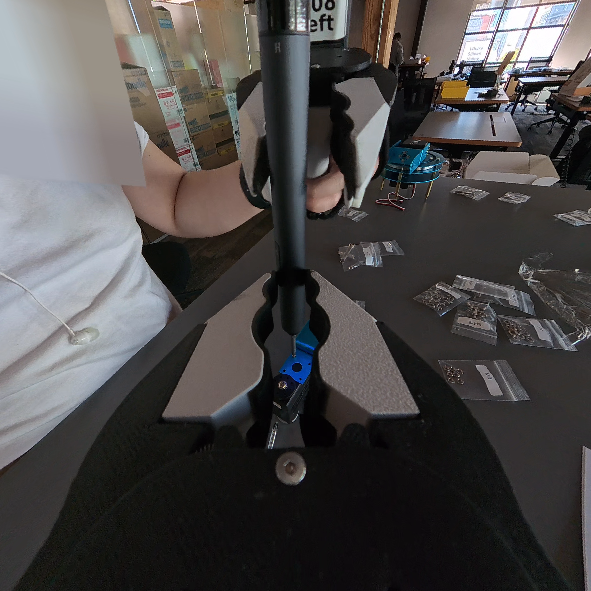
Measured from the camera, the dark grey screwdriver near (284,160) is 9.5 centimetres away.
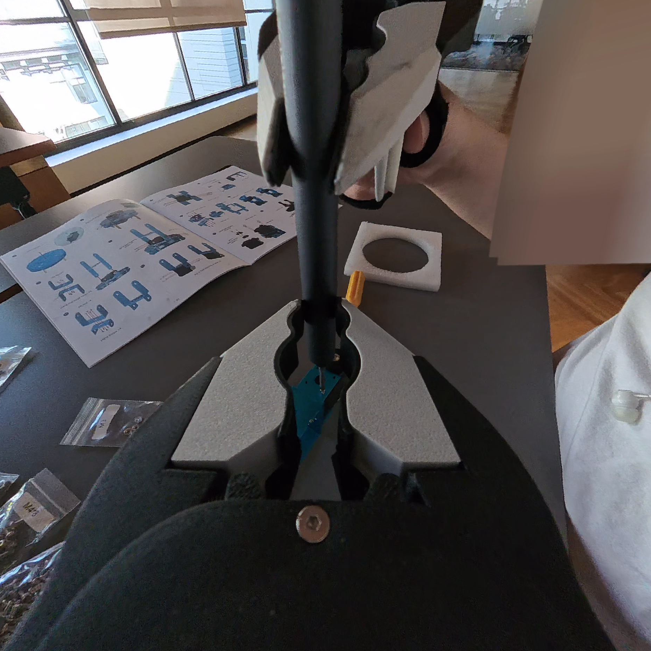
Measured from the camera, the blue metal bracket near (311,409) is 19.5 centimetres away.
